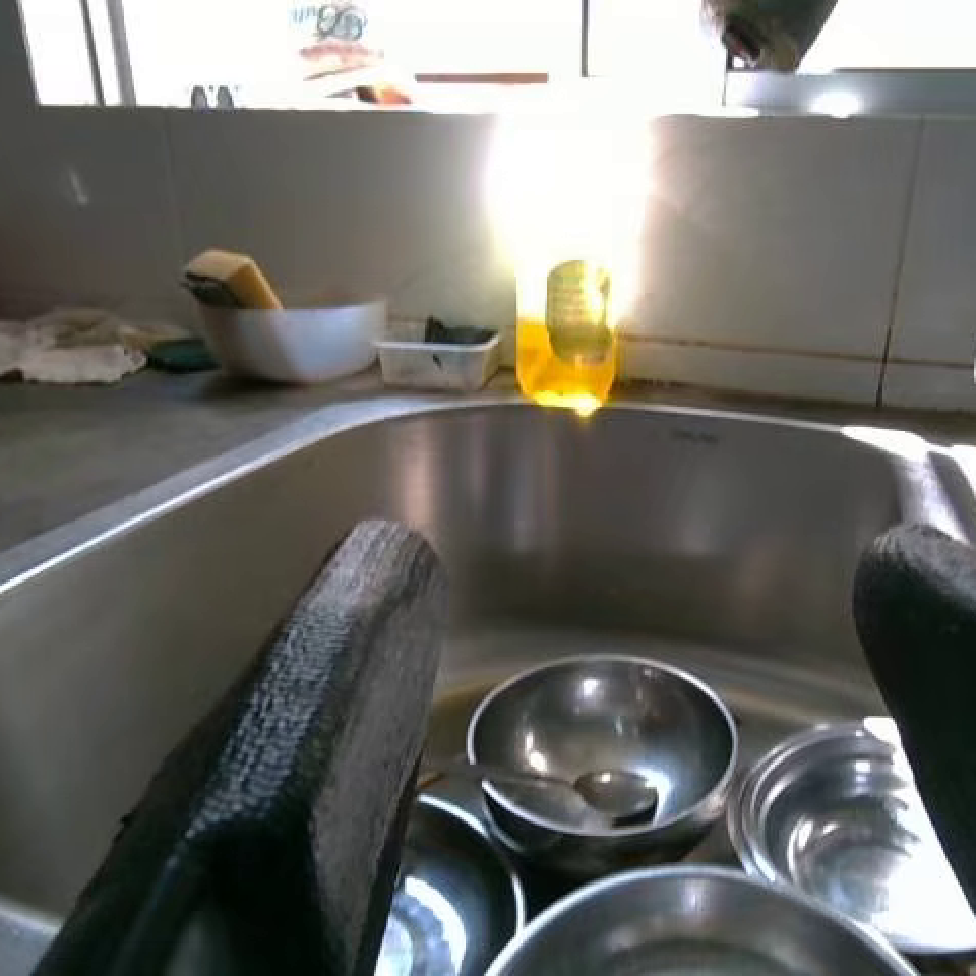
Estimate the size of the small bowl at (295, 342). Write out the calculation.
Real size ≈ 11.6 cm
Endpoints: (208, 346), (375, 340)
Size in the image = √((375 - 208)² + (346 - 340)²) = 167 px
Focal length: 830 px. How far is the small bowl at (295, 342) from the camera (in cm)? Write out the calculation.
Depth = focal length × real size / size in the image = 830 × 11.6 / 167 = 57.7 cm
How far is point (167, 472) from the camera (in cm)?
41.4
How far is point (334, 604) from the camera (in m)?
0.07
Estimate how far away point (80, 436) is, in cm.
47.0
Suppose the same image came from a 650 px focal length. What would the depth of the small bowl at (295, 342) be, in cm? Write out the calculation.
Depth = focal length × real size / size in the image = 650 × 11.6 / 167 = 45.1 cm
